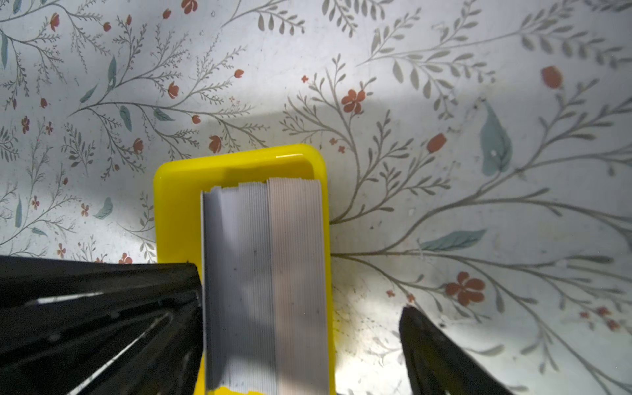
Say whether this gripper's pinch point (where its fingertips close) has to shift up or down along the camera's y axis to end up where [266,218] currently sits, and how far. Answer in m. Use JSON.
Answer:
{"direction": "up", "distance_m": 0.041}

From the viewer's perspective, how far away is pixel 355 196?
124 millimetres

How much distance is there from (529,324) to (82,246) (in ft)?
1.076

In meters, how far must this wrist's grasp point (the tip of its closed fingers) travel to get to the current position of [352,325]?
0.047

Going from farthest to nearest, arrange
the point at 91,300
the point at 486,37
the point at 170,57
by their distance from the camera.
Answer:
1. the point at 170,57
2. the point at 486,37
3. the point at 91,300

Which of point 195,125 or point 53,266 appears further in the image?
point 195,125

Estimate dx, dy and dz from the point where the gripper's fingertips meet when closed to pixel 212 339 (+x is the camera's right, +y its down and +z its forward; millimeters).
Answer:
(-39, 10, 2)

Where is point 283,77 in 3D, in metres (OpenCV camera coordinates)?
(-0.014, -0.067, 0.138)

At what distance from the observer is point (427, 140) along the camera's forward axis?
0.112 meters

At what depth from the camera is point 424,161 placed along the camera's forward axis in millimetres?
113

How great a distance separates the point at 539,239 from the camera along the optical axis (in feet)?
0.323

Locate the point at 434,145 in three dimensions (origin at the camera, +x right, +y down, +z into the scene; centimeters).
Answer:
(6.5, -2.2, 11.1)

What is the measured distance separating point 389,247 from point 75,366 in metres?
0.156

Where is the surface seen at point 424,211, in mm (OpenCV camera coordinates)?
(61, 9, 113)

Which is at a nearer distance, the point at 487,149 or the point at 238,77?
the point at 487,149

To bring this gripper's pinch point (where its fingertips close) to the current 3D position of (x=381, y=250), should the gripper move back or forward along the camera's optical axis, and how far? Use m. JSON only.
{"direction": "forward", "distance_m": 0.026}

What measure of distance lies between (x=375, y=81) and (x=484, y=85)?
5.0 centimetres

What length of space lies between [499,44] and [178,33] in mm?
200

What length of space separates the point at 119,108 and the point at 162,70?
5.4 cm

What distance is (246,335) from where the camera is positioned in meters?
0.094

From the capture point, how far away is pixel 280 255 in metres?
0.089

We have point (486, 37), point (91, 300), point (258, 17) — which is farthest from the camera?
point (258, 17)

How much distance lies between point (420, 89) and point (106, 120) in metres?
0.245

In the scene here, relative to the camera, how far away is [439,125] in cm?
11.1

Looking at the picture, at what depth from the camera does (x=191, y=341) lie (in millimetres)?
80

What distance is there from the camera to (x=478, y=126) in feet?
0.345

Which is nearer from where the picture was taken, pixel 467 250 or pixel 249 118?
pixel 467 250
